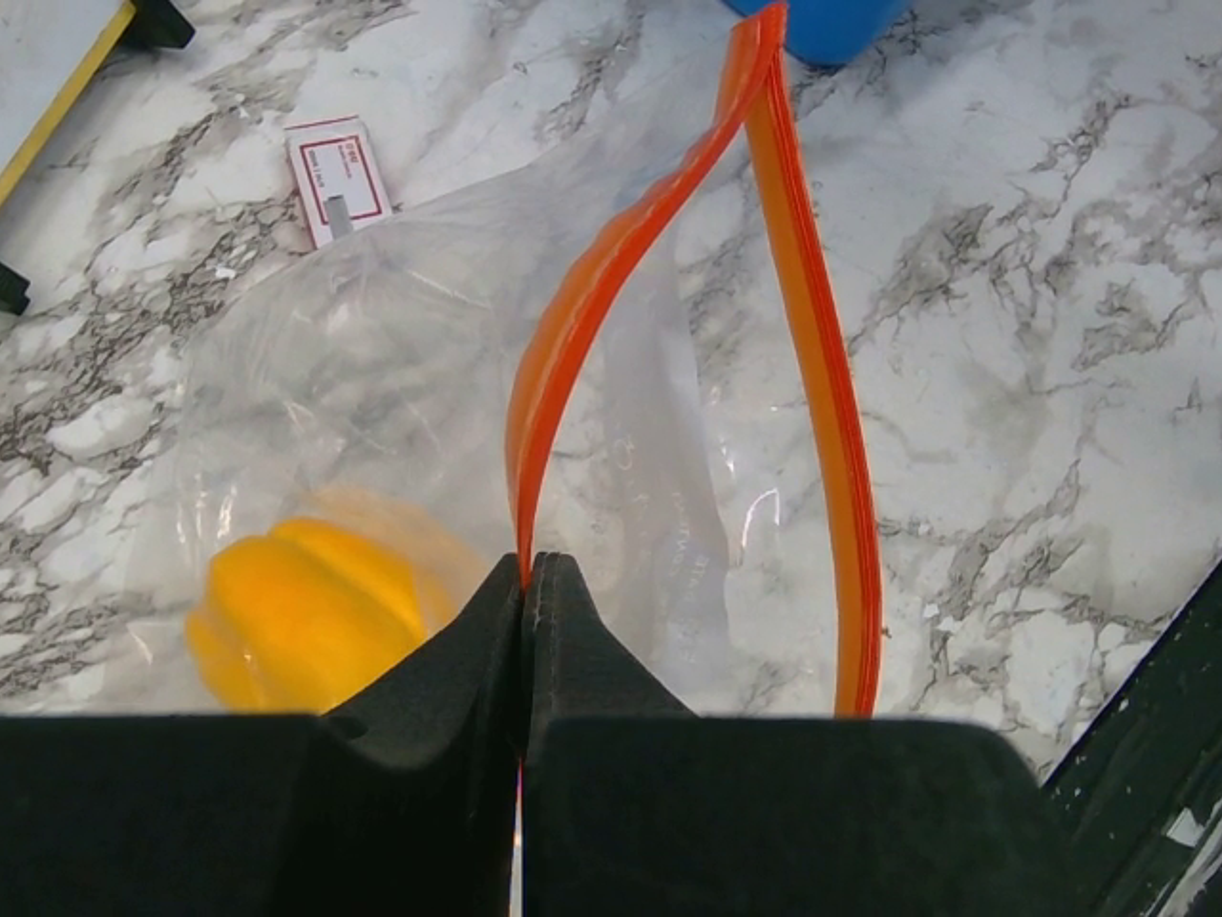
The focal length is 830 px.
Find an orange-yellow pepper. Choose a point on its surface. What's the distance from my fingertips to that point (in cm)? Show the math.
Where the fingertips would meet: pixel (532, 572), depth ≈ 14.9 cm
Orange-yellow pepper: pixel (314, 610), depth ≈ 28.0 cm
Ahead = object depth - fingertip depth = 28.0 - 14.9 = 13.1 cm
Right of the fingertips ≈ -8.0 cm
Down from the fingertips ≈ 2.9 cm
Total distance = √(ahead² + right² + down²) = √(13.1² + (-8.0)² + 2.9²) = 15.6 cm
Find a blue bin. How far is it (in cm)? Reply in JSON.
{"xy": [831, 46], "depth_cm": 44.0}
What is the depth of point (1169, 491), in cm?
40.8
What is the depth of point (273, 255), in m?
0.368
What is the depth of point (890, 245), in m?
0.427
